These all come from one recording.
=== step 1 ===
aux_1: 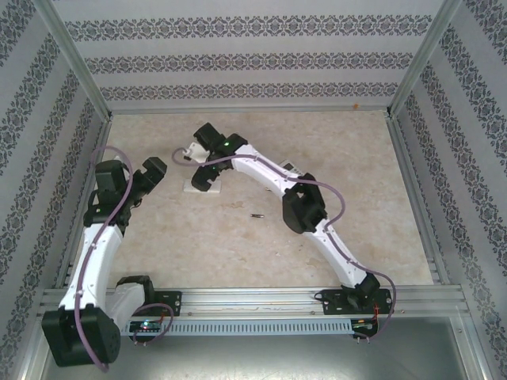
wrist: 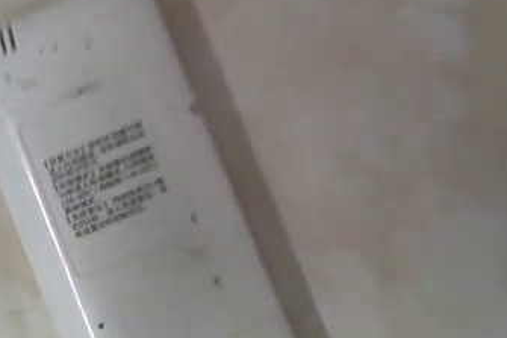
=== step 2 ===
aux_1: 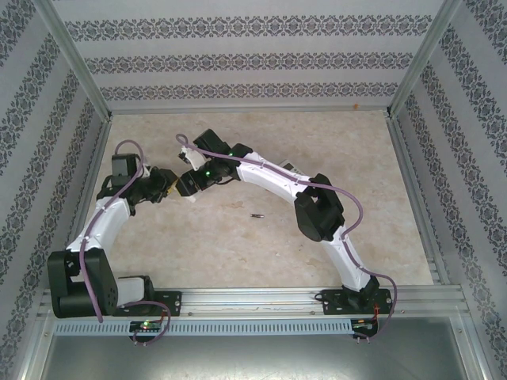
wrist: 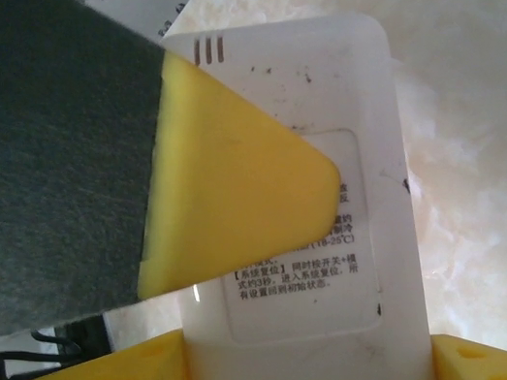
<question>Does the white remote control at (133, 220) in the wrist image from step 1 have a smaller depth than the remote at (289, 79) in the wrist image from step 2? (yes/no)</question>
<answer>no</answer>
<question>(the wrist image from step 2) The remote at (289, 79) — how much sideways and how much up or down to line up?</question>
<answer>left by 0.5 centimeters and up by 6.2 centimeters</answer>
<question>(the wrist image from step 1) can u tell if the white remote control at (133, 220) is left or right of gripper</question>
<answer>left</answer>
